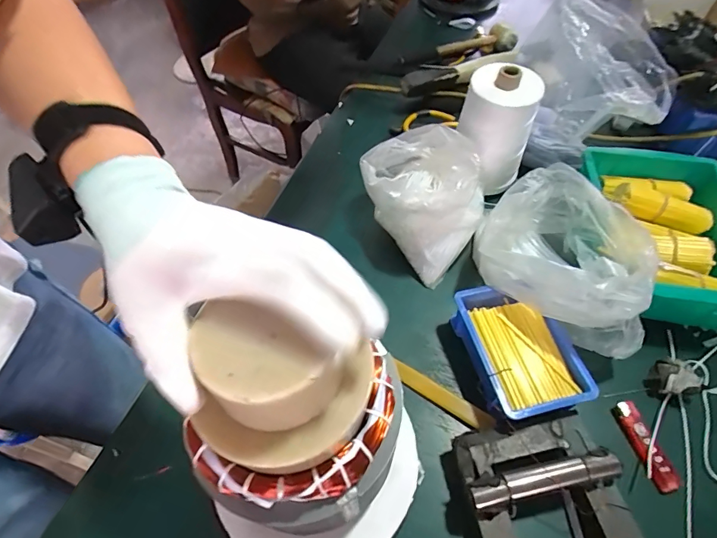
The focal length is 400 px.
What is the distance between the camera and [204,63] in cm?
143.5

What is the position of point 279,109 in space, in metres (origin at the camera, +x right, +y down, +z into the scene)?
(-0.254, -0.518, 1.311)

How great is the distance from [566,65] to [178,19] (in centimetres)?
124.5

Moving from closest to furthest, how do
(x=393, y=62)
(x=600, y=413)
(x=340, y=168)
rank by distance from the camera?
(x=600, y=413), (x=340, y=168), (x=393, y=62)

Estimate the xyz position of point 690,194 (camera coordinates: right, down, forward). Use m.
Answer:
(0.445, -0.100, 0.542)

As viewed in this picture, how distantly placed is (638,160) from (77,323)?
79.2 centimetres

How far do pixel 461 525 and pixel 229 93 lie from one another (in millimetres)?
1451

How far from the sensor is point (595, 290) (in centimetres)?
38.7

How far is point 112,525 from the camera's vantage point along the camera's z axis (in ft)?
1.23

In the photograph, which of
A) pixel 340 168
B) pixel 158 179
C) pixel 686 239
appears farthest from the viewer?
pixel 340 168

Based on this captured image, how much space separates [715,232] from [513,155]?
27.2 centimetres

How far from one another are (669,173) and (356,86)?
1.789 ft

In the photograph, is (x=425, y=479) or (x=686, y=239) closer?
(x=425, y=479)

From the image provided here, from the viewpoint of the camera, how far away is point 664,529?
373 millimetres

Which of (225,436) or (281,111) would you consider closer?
(225,436)

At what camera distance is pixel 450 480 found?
0.40m

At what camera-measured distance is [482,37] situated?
2.853 ft

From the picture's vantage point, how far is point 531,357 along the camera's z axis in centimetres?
42.8

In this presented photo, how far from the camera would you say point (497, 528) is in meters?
0.35

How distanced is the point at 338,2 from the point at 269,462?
135.0 centimetres

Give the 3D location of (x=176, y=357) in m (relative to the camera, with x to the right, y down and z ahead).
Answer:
(-0.095, 0.046, 0.210)

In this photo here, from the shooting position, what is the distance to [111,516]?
1.238ft

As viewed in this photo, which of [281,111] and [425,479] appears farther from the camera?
[281,111]
